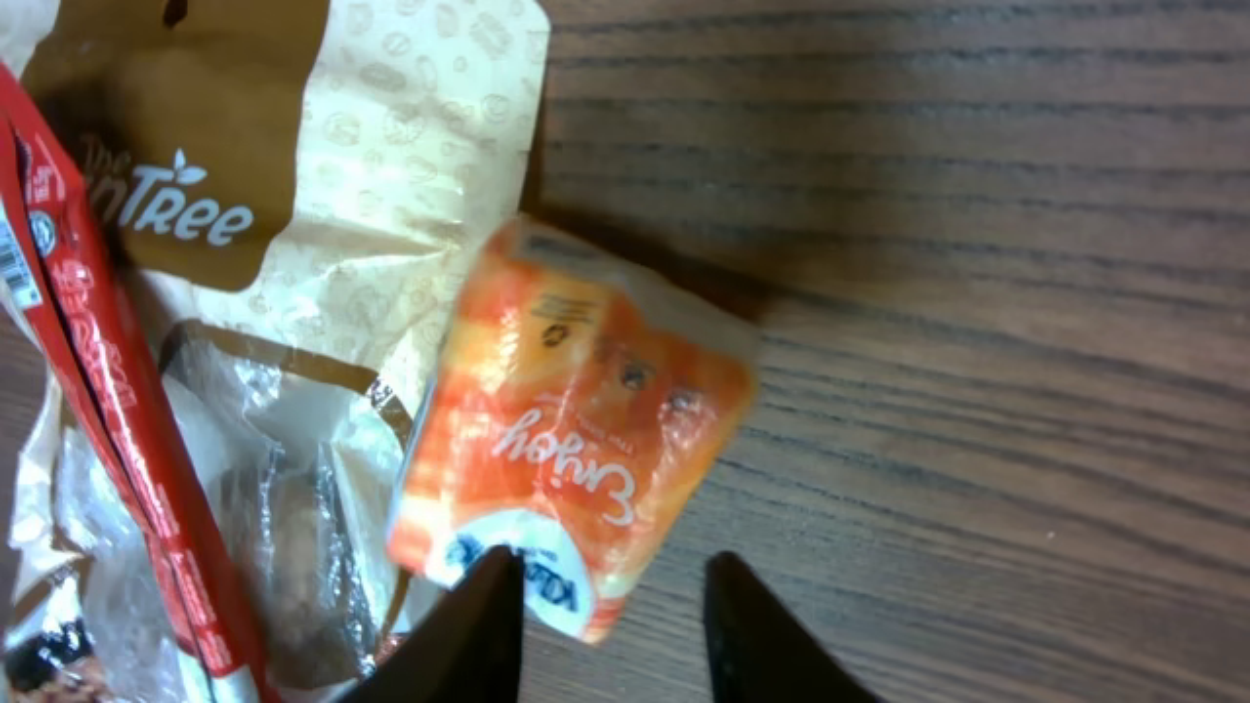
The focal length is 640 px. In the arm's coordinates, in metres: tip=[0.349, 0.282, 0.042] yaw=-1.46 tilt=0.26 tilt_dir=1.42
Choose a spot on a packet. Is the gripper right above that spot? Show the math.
Packet: at (588, 401)
Where the gripper would land: (628, 554)
Gap right in the picture: about -0.007 m
Gap up in the picture: about 0.025 m
Picture right, in the arm's axes = (cos(yaw), sin(yaw)) = (cos(-1.46), sin(-1.46)) = (0.111, -0.994)
Picture up, in the arm's axes = (-sin(yaw), cos(yaw)) = (0.994, 0.111)
Move = gap right * picture right + gap up * picture up = -0.007 * (0.111, -0.994) + 0.025 * (0.994, 0.111) = (0.024, 0.010) m
Goal = tip + move = (0.349, 0.282) + (0.024, 0.010) = (0.373, 0.292) m
Length of the move = sqrt(0.024^2 + 0.010^2) = 0.026 m
Lined up (within 0.02 m)? 0.026 >= 0.02, so no
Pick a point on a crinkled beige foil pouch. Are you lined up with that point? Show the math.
Crinkled beige foil pouch: at (297, 133)
Where the gripper would land: (628, 554)
Gap right in the picture: about -0.073 m
Gap up in the picture: about 0.062 m
Picture right, in the arm's axes = (cos(yaw), sin(yaw)) = (cos(-1.46), sin(-1.46)) = (0.111, -0.994)
Picture up, in the arm's axes = (-sin(yaw), cos(yaw)) = (0.994, 0.111)
Move = gap right * picture right + gap up * picture up = -0.073 * (0.111, -0.994) + 0.062 * (0.994, 0.111) = (0.054, 0.079) m
Goal = tip + move = (0.349, 0.282) + (0.054, 0.079) = (0.403, 0.361) m
Length of the move = sqrt(0.054^2 + 0.079^2) = 0.096 m
Lined up (within 0.02 m)? 0.096 >= 0.02, so no
